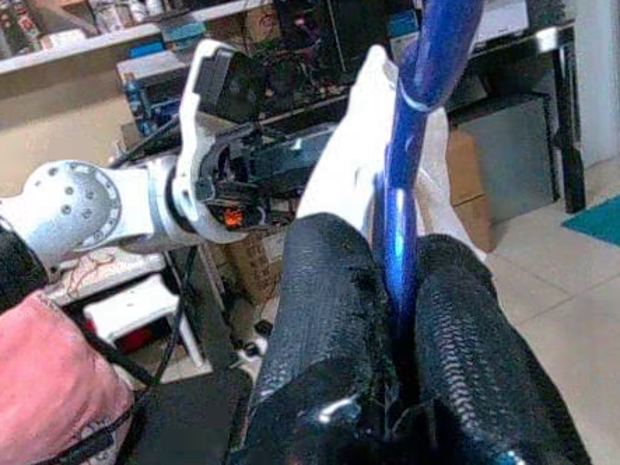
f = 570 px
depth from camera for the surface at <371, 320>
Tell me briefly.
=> Looking through the camera, the surface at <371, 320> is about 6.8 centimetres away.
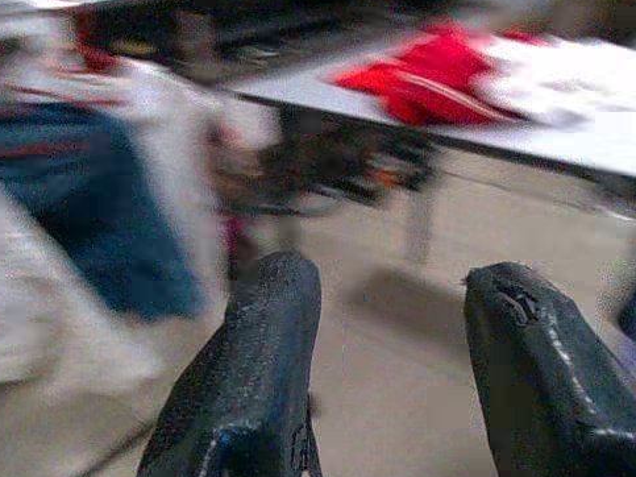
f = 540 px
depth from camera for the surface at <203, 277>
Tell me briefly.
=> Looking through the camera, the surface at <203, 277> is about 92.6 centimetres away.
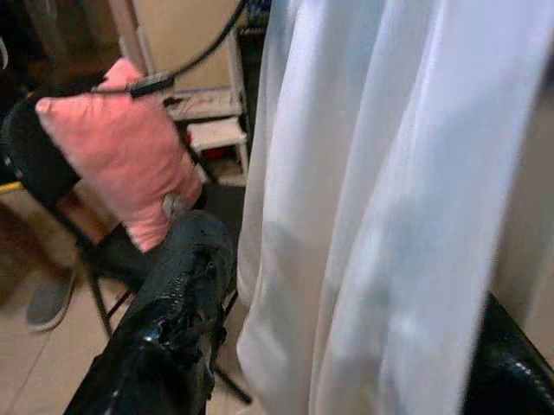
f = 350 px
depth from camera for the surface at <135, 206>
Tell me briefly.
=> Looking through the camera, the surface at <135, 206> is about 78.2 centimetres away.
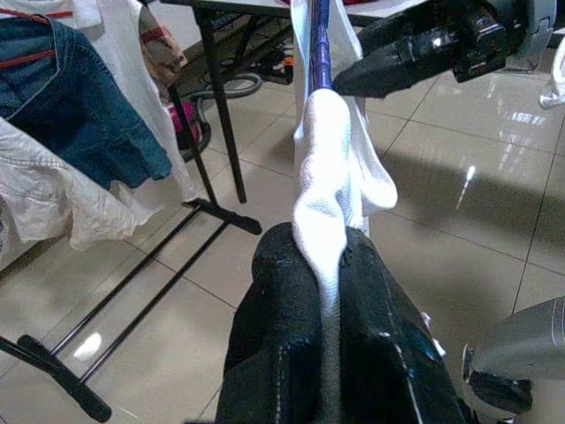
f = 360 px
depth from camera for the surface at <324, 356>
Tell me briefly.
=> Looking through the camera, the surface at <324, 356> is about 6.3 centimetres away.
